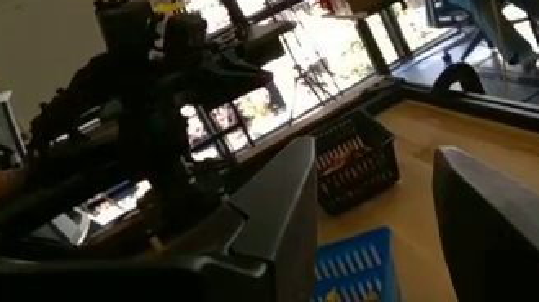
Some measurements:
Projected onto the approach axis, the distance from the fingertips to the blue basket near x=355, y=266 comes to 22.6 centimeters.
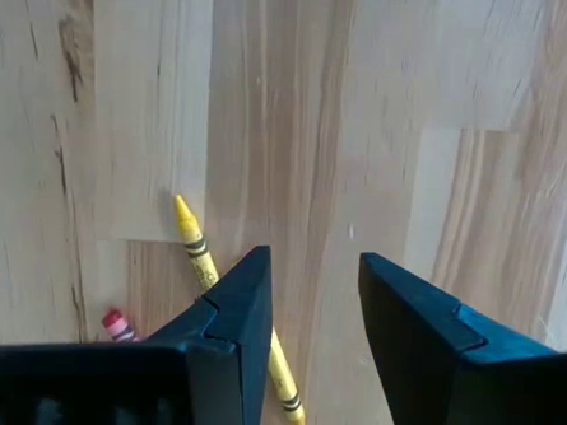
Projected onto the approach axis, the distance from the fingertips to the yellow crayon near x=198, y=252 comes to 5.7 centimeters.
